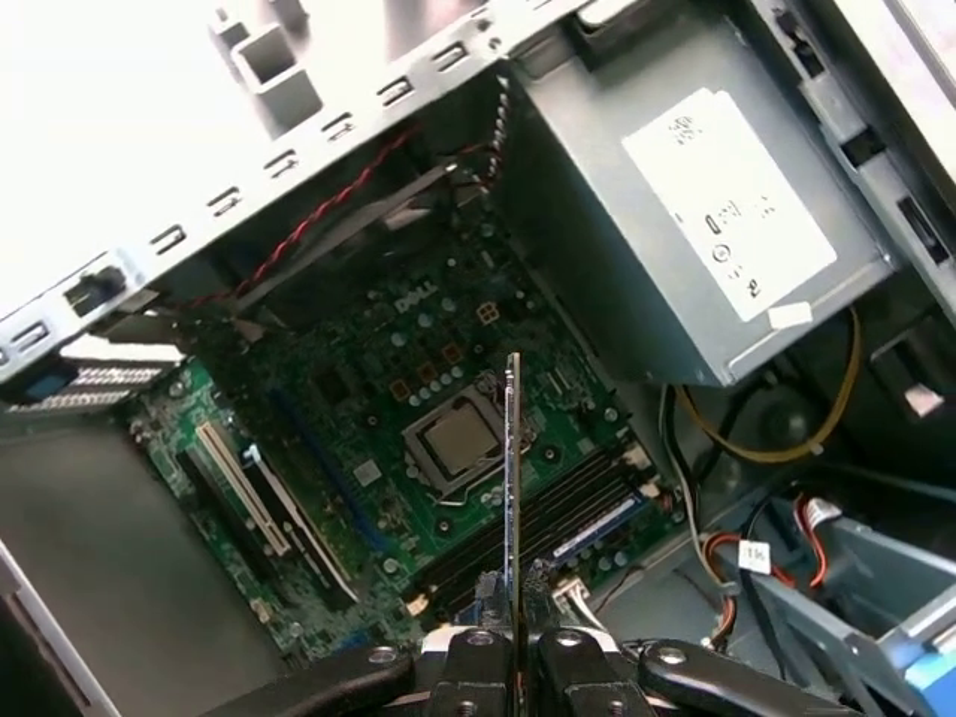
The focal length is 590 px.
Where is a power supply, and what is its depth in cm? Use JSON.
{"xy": [702, 194], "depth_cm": 21.2}
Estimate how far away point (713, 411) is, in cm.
36.7
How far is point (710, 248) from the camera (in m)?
0.212
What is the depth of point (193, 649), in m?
0.287
